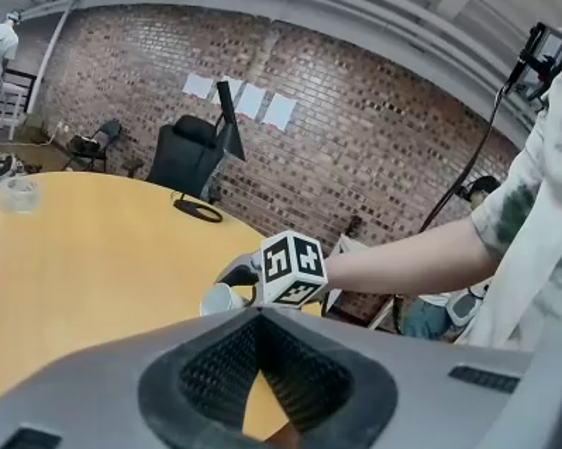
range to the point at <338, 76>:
160 cm.
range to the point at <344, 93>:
163 cm.
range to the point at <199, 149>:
140 cm.
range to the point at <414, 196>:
174 cm.
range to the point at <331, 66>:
158 cm.
